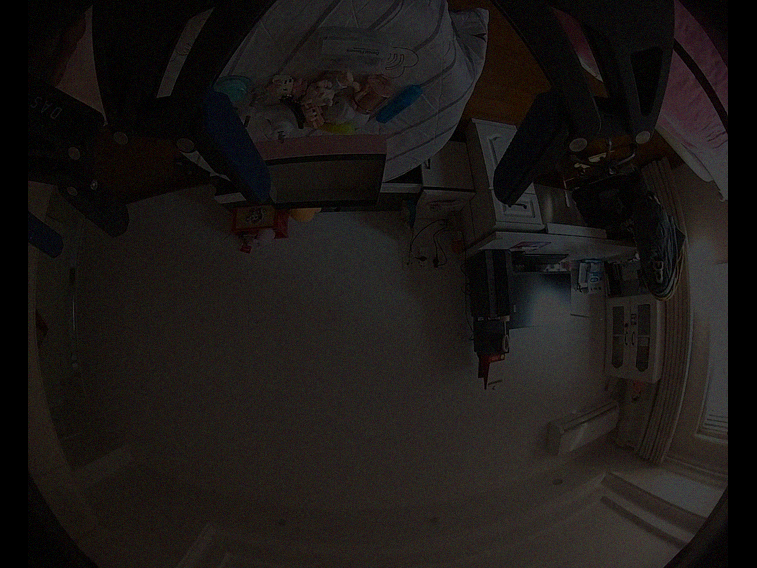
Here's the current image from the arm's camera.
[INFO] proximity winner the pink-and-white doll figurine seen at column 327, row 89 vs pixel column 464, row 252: pink-and-white doll figurine seen at column 327, row 89
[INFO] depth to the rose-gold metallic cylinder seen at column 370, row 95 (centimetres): 31.9
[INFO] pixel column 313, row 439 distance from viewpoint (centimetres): 157.8
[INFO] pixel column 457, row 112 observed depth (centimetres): 39.5
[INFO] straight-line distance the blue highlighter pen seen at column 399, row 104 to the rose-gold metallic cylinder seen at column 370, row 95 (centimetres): 6.5
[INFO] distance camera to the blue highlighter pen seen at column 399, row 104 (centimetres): 36.4
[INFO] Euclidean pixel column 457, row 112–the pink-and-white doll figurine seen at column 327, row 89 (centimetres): 23.0
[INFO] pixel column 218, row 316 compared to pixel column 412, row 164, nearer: pixel column 412, row 164
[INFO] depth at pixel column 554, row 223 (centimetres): 121.3
